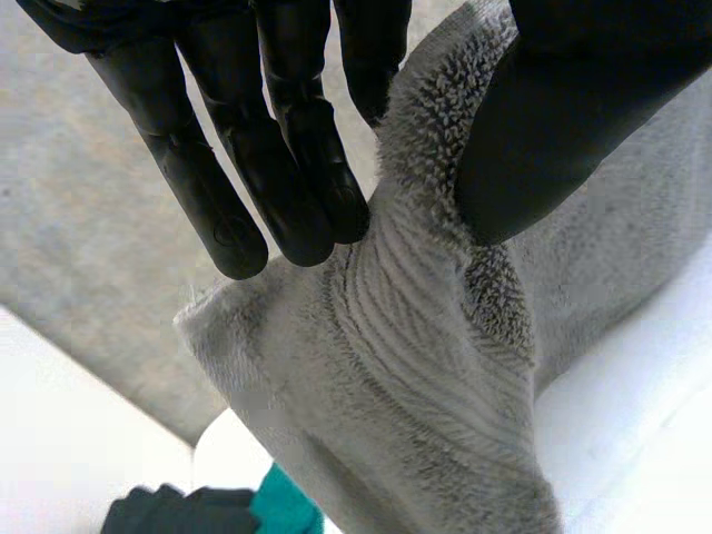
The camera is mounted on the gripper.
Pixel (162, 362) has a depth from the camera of 28 inches.
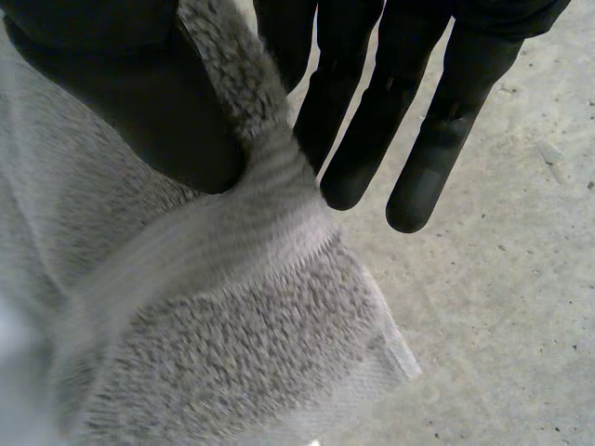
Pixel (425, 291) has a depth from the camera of 24 inches.
